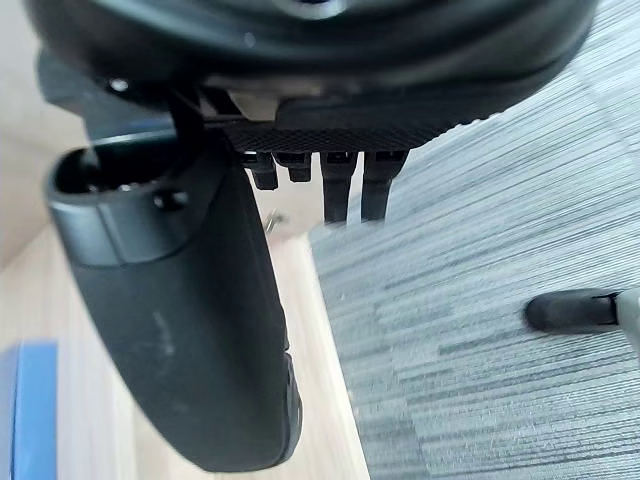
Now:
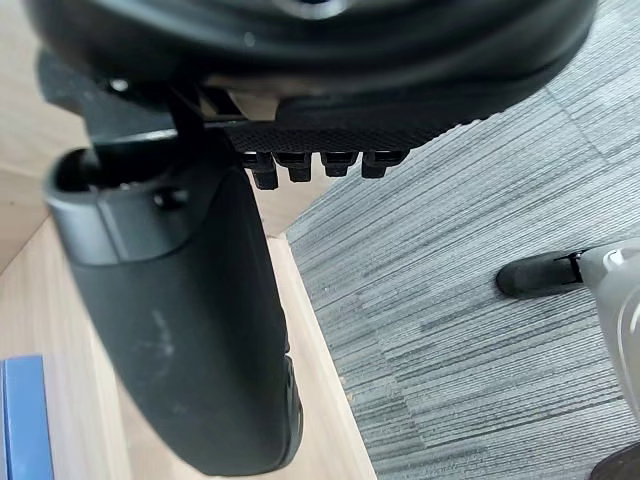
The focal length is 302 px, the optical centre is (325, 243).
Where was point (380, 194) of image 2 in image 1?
[411, 206]
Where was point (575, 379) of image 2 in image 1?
[598, 425]
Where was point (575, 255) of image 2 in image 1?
[615, 295]
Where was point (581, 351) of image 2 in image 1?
[607, 396]
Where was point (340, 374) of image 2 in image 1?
[349, 388]
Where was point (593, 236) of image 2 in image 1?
[636, 278]
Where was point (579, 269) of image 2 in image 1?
[617, 311]
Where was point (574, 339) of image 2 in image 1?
[601, 383]
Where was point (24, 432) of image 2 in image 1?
[31, 420]
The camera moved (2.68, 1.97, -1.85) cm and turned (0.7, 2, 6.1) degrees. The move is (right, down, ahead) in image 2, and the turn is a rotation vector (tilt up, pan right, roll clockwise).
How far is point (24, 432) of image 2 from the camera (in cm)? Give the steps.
Same point in image 1: (31, 420)
Lens distortion: too large to triangulate
Depth ≈ 32.1 cm
